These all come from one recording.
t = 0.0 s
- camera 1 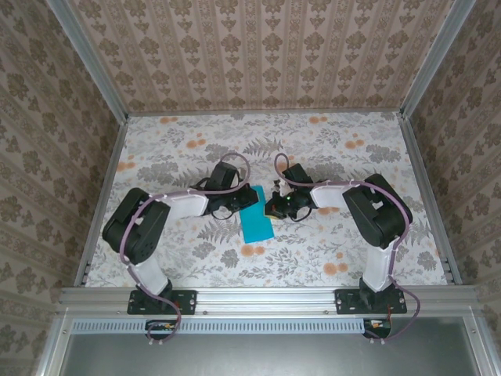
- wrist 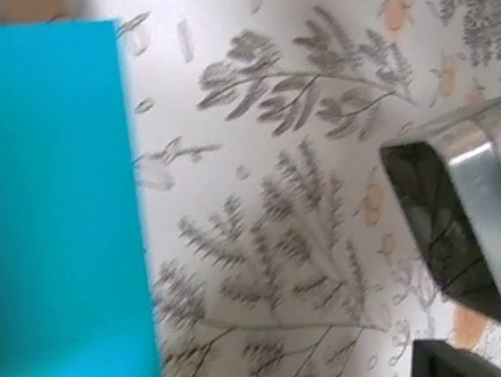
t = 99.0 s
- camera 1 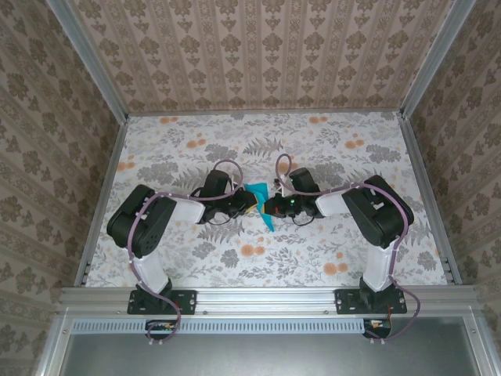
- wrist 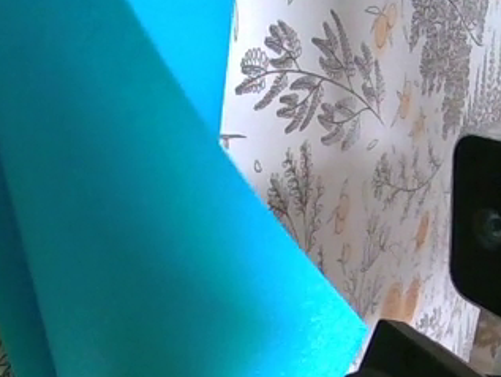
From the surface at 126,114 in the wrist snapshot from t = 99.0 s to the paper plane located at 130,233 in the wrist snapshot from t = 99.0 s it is 1.4 cm.
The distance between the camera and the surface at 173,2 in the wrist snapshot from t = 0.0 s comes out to 13.8 cm.
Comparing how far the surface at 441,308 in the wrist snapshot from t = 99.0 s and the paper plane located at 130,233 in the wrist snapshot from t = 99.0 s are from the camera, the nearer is the paper plane located at 130,233 in the wrist snapshot from t = 99.0 s.
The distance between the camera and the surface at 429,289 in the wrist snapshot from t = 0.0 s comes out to 25.0 cm.
